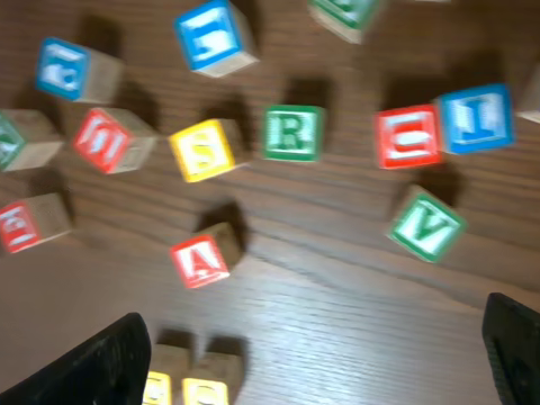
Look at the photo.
After mirroring the image top-to-bottom, on which side of the gripper, right or left, would the blue cube at (476, 108) sit?
right
If I pad the canvas so the blue cube at (476, 108) ends up centred, which side needs no padding, left or right?
left
Would a rightward swipe starting at the yellow block at (200, 145), as seen by the camera, head toward the blue-faced cube at (78, 72)?
no
If this photo were rotated 90 degrees counterclockwise, would the blue-faced cube at (78, 72) be below or above the yellow block at (200, 145)?
below
